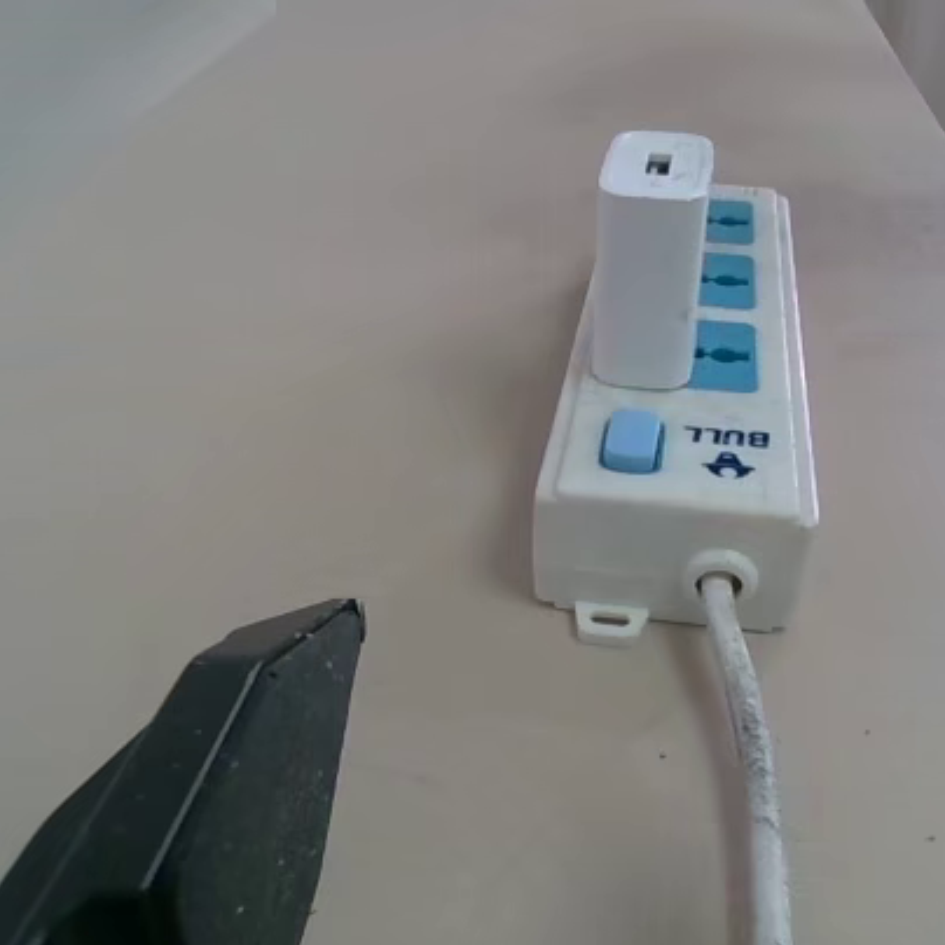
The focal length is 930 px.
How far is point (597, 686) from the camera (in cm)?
19.2
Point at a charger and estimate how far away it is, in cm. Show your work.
Pixel: (653, 258)
Edge pixels: (635, 387), (660, 131)
Apparent size = √((660 − 635)² + (387 − 131)²) = 257 px
Physical size ≈ 5.4 cm
Depth = focal length × physical size ÷ apparent size = 930 × 5.4 ÷ 257 = 19.5 cm
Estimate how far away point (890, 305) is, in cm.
31.5
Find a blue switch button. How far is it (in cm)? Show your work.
Pixel: (630, 440)
Edge pixels: (602, 442), (663, 442)
Apparent size = 663 − 602 = 61 px
Physical size ≈ 1.2 cm
Depth = focal length × physical size ÷ apparent size = 930 × 1.2 ÷ 61 = 18.3 cm
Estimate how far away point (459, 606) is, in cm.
20.7
